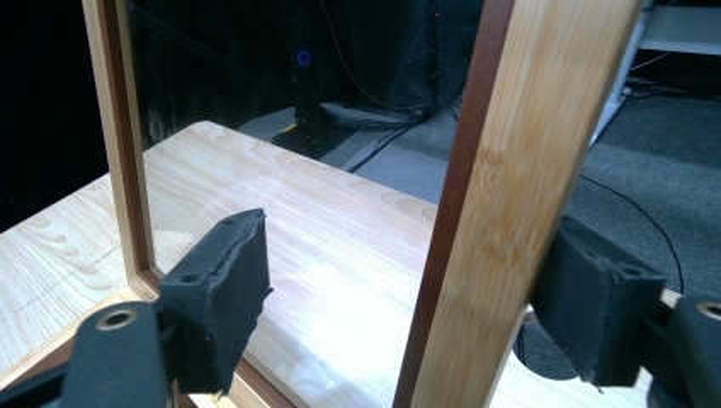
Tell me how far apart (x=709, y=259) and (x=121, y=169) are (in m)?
1.35

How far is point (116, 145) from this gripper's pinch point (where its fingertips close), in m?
0.17

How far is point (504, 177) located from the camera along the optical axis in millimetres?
79

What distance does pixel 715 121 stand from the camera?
4.619ft

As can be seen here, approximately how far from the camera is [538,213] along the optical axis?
7.2 cm

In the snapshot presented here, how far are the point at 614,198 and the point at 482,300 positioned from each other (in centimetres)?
137.1

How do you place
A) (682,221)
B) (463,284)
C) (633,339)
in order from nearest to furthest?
1. (633,339)
2. (463,284)
3. (682,221)

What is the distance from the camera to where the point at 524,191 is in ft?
0.25

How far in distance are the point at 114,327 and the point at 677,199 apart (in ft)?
4.96

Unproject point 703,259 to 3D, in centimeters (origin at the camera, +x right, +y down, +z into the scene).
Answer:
(93.0, 15.0, 99.6)

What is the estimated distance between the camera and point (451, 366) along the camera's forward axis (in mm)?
97

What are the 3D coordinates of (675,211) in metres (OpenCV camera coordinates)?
(0.967, 0.024, 1.122)

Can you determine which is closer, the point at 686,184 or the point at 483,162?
the point at 483,162

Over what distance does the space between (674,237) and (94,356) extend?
54.34 inches

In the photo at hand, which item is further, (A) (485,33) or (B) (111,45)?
(B) (111,45)

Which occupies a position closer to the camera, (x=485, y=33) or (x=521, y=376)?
(x=485, y=33)

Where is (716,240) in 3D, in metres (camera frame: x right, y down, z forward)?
(1.001, 0.103, 1.032)

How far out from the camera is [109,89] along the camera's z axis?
7.19 inches

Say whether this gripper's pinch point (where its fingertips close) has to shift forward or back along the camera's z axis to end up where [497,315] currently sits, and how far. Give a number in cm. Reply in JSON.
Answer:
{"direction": "back", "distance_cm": 2.7}

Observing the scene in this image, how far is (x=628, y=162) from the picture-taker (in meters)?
1.31

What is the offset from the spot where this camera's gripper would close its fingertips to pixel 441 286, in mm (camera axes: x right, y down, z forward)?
(12, 14, -20)

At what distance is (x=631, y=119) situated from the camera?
1486mm

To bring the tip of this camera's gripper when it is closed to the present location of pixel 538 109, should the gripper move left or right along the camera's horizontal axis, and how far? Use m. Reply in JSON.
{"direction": "right", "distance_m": 0.026}

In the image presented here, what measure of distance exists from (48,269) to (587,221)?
1.28 m

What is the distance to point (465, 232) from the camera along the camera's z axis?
0.283ft

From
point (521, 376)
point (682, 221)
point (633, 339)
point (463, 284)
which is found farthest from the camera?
point (682, 221)

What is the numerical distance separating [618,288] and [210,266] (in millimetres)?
78
